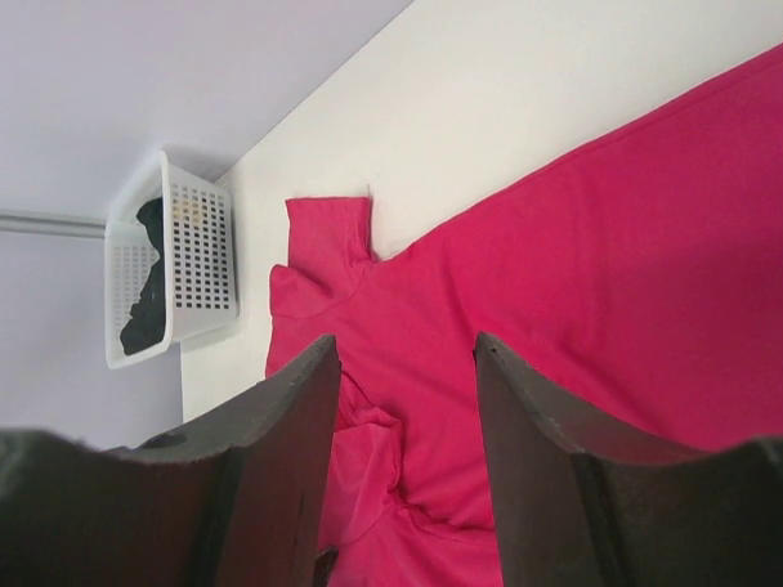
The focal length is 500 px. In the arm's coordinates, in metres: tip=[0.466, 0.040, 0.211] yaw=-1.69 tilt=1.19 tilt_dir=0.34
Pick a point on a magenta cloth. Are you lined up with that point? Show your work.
Magenta cloth: pixel (647, 268)
Spot straight below the gripper: (666, 338)
Offset right in the picture: about -0.008 m
Offset up in the picture: about 0.039 m
Picture right, in the arm's axes = (cos(yaw), sin(yaw)) = (cos(-1.69), sin(-1.69)) = (-0.119, -0.993)
Picture up, in the arm's axes = (-sin(yaw), cos(yaw)) = (0.993, -0.119)
Move = offset right * picture right + offset up * picture up = -0.008 * (-0.119, -0.993) + 0.039 * (0.993, -0.119) = (0.040, 0.003) m
New position = tip + move = (0.466, 0.040) + (0.040, 0.003) = (0.506, 0.043) m
Length of the move = sqrt(0.040^2 + 0.003^2) = 0.040 m
Lined up (within 0.02 m)? 0.040 >= 0.02, so no
